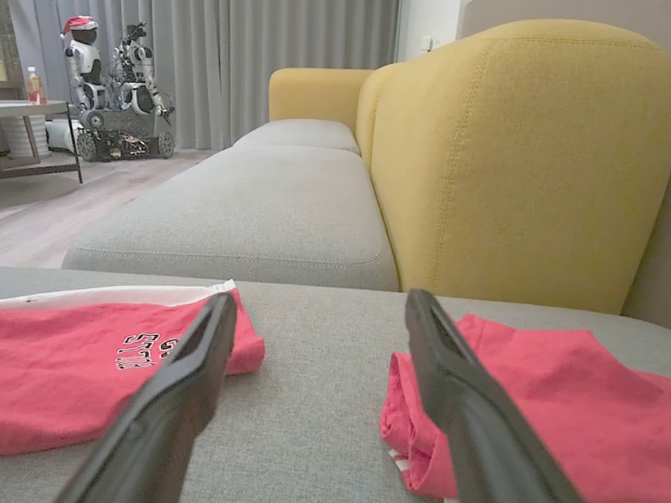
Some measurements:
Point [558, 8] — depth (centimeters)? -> Point [558, 8] has a depth from the camera of 95.0 cm.
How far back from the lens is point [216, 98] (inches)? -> The estimated depth of point [216, 98] from the camera is 144.8 in.
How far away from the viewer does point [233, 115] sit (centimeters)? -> Along the camera's viewing axis, point [233, 115] is 373.2 cm out.
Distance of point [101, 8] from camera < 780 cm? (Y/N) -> Y
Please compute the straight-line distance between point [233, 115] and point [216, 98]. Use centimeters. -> The direct distance between point [233, 115] and point [216, 98] works out to 19.8 cm.
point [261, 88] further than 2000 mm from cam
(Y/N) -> Y
